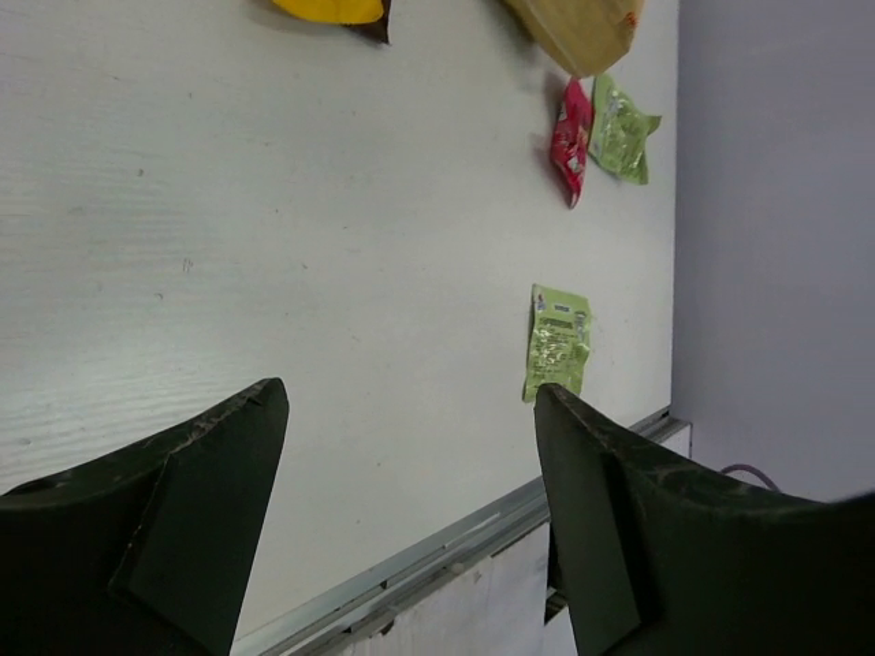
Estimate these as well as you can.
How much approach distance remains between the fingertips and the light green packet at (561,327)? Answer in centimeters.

23.5 cm

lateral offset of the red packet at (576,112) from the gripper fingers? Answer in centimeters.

right by 13.6 cm

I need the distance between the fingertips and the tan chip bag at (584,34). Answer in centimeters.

35.9 cm

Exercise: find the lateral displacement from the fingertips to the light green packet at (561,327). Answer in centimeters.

right by 12.6 cm

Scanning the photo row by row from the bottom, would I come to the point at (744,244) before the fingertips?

no

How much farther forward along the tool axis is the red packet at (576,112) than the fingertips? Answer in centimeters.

37.5 cm

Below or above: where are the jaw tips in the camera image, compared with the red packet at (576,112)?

below

